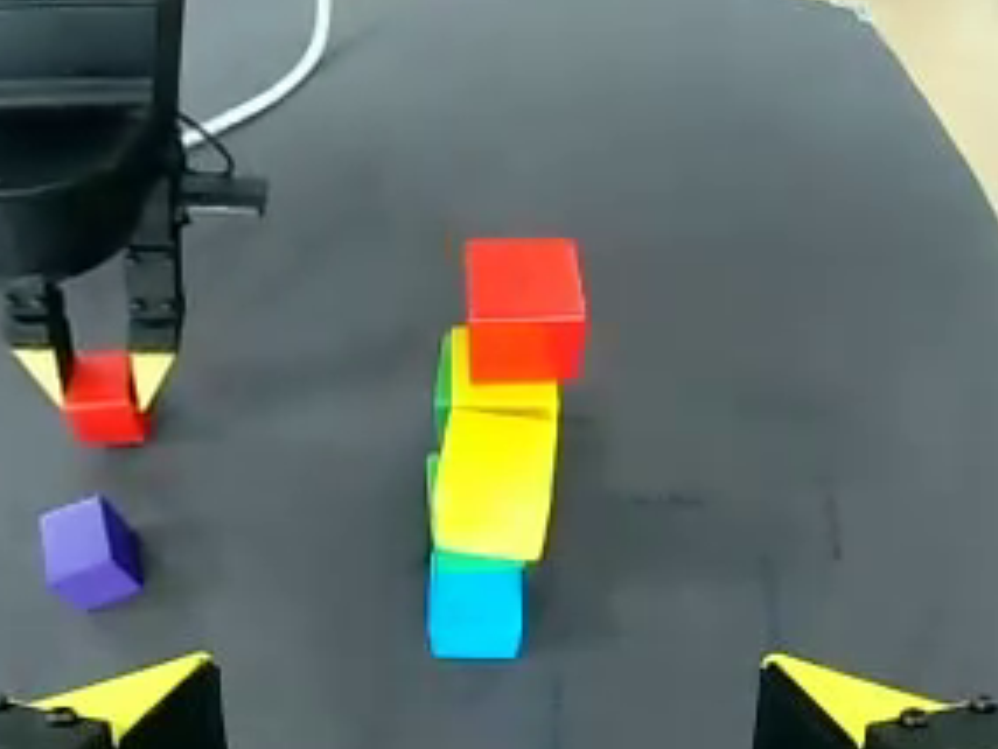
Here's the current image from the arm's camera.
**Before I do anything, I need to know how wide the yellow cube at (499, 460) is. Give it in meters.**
Around 0.029 m, I'd say.

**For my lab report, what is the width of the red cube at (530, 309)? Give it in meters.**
It's about 0.029 m across.

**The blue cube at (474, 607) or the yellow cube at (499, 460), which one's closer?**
The yellow cube sits closer.

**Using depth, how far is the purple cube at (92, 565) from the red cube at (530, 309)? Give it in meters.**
It comes to 0.181 m.

